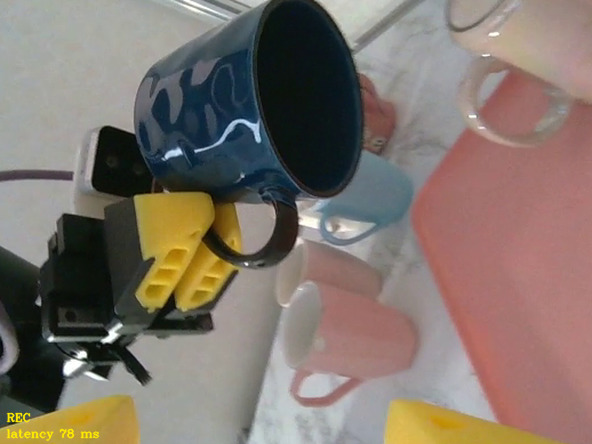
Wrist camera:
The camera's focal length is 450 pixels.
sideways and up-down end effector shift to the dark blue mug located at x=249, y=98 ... Left: 5 mm, up: 51 mm
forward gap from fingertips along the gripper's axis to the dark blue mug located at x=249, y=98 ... 108 mm
